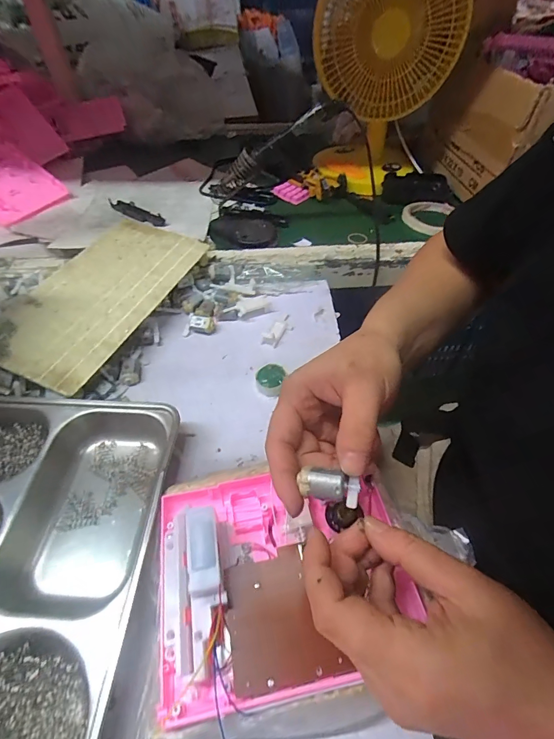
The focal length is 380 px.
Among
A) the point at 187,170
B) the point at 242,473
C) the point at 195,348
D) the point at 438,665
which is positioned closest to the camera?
the point at 438,665

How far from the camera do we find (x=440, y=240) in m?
0.383

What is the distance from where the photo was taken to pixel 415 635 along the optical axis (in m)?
0.161

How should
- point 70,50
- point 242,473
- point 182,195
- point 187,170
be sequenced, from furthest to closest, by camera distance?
point 70,50 → point 187,170 → point 182,195 → point 242,473

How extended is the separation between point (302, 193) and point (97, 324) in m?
0.453

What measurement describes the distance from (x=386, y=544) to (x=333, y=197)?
2.040 feet

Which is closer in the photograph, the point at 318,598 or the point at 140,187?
the point at 318,598

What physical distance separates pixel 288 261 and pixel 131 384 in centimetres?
27.7

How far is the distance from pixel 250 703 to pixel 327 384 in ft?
0.608

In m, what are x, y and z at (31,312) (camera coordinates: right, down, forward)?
(-0.268, -0.062, 0.410)

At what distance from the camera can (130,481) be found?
0.337 meters

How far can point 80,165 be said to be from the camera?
77.5cm

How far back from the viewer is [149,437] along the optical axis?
358 mm

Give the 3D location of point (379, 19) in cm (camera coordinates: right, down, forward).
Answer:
(14.4, -49.2, 53.0)

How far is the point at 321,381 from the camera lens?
247 mm

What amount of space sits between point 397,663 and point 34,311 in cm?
44.6

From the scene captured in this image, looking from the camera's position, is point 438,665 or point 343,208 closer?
point 438,665

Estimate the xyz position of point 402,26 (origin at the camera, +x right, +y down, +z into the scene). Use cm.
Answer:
(18.1, -49.1, 54.1)

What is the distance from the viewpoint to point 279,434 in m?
0.235

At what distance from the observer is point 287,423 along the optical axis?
9.30 inches

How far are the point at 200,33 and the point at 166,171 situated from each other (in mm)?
1399

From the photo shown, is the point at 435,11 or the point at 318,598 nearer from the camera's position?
the point at 318,598

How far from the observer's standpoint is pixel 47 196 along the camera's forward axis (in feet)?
2.155
